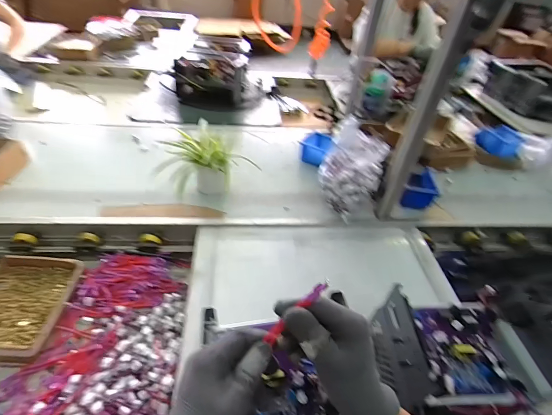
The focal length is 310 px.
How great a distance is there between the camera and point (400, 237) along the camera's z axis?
0.839 m

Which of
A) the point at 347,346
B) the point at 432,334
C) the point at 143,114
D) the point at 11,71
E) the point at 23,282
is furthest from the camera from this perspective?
the point at 11,71

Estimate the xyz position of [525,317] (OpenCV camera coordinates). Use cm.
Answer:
(39.1, 17.2, 49.0)

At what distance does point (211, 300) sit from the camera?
2.116ft

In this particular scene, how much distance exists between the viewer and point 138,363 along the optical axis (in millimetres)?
598

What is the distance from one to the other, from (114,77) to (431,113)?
1588 mm

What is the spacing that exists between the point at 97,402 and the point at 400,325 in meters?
0.522

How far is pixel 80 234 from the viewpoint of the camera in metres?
0.796

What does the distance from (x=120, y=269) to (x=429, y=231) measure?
2.857 ft

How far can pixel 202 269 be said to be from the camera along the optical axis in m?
0.712

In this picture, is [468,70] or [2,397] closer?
[2,397]

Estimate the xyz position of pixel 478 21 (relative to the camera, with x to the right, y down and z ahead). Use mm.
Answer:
(354, -324, 547)

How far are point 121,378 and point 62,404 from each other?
0.332 feet

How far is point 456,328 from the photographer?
452 mm

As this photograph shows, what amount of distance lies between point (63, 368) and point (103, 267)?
219mm

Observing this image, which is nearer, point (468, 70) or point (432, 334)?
point (432, 334)

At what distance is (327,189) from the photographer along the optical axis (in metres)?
0.871

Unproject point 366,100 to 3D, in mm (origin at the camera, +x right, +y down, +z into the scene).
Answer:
(174, -206, 604)

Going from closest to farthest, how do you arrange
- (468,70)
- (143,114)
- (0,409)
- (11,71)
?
(0,409) < (143,114) < (11,71) < (468,70)

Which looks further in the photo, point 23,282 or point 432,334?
point 23,282

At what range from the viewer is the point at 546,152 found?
41.55 inches

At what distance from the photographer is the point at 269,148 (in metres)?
1.131

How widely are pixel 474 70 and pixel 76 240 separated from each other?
226.4 centimetres
